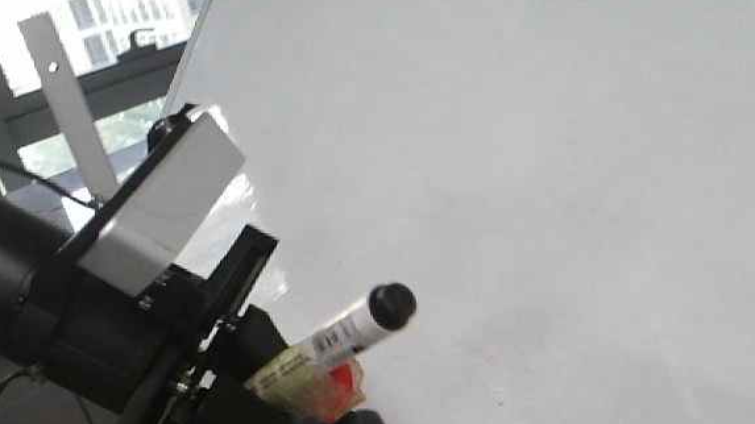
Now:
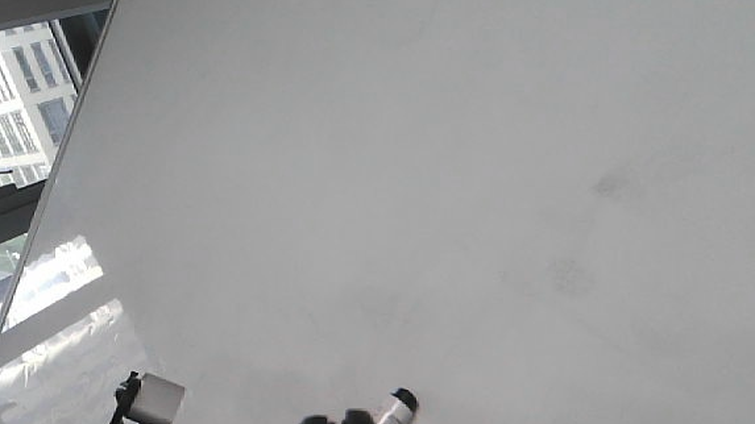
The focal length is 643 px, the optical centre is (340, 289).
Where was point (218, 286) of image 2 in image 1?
[368, 156]
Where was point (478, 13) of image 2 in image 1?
out of view
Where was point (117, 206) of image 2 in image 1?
[262, 64]
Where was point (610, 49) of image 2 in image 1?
out of view
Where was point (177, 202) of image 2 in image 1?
[328, 60]
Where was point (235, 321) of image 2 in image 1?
[385, 197]
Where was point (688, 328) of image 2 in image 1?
out of view
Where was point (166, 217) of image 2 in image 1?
[315, 78]
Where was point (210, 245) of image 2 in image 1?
[362, 110]
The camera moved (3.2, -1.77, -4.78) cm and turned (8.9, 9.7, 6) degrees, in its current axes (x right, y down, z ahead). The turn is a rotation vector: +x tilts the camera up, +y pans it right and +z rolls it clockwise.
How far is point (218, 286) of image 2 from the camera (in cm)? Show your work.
In image 1: (368, 156)
Lens distortion: small
With the camera's turn undone = (368, 156) rotated by (-8.9, -9.7, -6) degrees = (250, 261)
Shift in x = 250 - 218 = 32 px
Pixels from centre = 250 - 340 = -90 px
Depth = (focal length × move right - pixels from centre × move ahead) / shift = (643 × 3.2 - (-90) × (-4.78)) / 32 = (2057.6 - 430.2) / 32 = 1627.4 / 32 = 50.9 cm
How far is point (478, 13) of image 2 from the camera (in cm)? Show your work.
In image 1: out of view, so can't triangulate
Depth ≈ 39.1 cm
